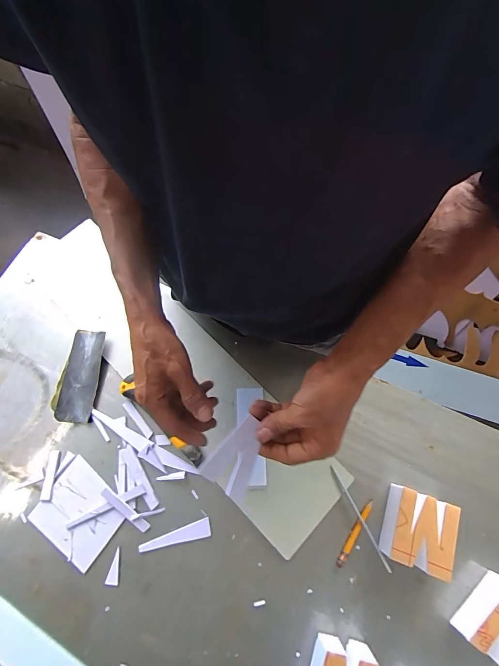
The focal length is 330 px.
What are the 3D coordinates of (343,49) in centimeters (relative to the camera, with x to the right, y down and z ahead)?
(7.2, -21.6, 25.4)

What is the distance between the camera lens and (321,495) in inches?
17.68

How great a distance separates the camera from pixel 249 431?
36.0 cm

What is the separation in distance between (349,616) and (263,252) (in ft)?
1.485

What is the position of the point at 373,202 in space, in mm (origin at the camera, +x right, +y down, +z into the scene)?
(109, -115, 292)

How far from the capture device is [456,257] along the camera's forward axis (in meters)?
0.312

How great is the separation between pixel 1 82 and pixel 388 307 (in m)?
1.863

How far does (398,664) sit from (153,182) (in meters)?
0.605

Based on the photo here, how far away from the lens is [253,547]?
0.436 meters

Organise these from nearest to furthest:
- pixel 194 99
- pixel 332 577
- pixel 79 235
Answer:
pixel 194 99
pixel 332 577
pixel 79 235

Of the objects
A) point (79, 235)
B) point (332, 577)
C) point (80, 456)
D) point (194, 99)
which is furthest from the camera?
point (79, 235)

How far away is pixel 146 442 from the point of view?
0.472 metres

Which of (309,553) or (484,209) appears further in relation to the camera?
(309,553)

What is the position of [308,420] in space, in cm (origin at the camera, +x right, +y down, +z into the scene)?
(5.9, 8.8, 33.2)

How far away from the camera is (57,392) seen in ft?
1.603

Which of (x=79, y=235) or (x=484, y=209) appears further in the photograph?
(x=79, y=235)

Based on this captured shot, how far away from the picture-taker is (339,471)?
0.458 meters

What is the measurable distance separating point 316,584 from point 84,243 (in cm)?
62.9

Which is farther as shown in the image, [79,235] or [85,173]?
[79,235]

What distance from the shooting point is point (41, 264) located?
1.903ft

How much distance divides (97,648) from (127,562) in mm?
92

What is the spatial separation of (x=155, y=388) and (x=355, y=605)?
371 mm

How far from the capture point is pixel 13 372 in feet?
1.693
